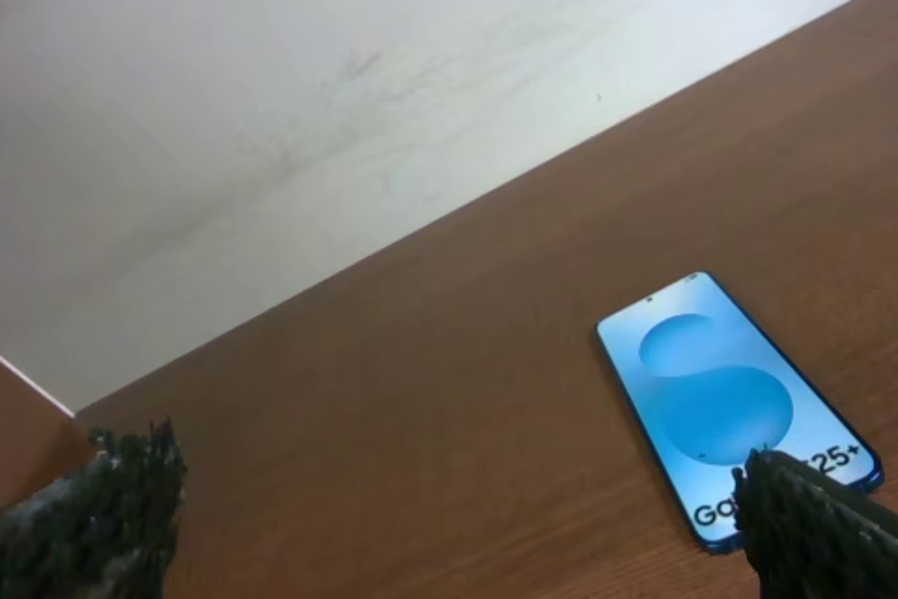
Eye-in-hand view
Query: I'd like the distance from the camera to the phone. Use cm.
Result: Roughly 28.0 centimeters
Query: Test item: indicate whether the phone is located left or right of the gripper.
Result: Right
